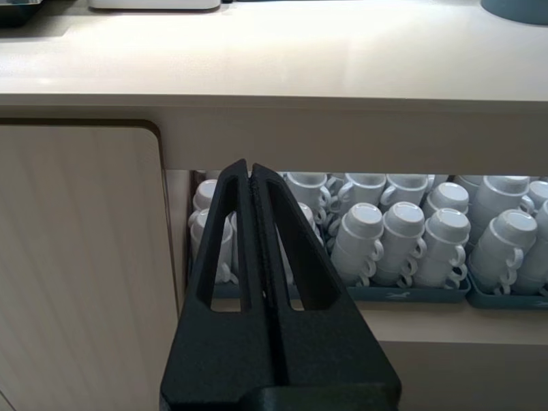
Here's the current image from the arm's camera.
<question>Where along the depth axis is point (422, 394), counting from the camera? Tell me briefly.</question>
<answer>About 40.1 inches from the camera.</answer>
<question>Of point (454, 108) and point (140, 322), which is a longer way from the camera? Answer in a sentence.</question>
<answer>I think point (140, 322).</answer>
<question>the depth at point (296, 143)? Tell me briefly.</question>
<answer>19.8 inches from the camera.</answer>
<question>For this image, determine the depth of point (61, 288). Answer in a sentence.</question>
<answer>It's about 25.5 inches away.</answer>
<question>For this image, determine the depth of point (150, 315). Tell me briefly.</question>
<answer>27.9 inches, roughly.</answer>
